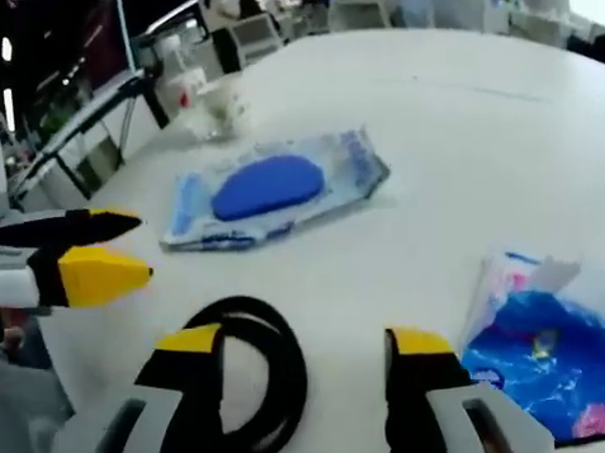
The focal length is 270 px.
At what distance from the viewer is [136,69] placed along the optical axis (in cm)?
41.3

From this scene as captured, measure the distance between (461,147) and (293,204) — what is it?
7.04 inches

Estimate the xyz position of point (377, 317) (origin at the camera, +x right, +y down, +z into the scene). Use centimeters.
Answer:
(4.5, 5.6, 15.3)

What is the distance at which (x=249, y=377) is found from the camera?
0.15 meters

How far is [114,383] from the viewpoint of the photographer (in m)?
0.15

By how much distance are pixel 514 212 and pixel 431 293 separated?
10.3cm

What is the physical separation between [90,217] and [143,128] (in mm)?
1854

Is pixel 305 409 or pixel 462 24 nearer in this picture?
pixel 305 409

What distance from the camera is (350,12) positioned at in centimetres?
153.2

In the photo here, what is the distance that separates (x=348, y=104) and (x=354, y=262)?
0.26 meters

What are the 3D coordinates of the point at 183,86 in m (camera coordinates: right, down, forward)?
(-0.173, -0.200, 0.324)

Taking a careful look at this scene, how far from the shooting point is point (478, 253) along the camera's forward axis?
157 millimetres

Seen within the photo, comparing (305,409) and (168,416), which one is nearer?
(168,416)

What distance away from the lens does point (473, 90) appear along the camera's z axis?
0.30 meters

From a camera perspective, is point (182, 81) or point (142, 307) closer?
point (142, 307)

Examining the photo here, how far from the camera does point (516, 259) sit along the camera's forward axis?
142 millimetres

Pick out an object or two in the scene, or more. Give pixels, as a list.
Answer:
- flat-lying coiled cable [250,391]

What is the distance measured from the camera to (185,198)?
0.27 metres
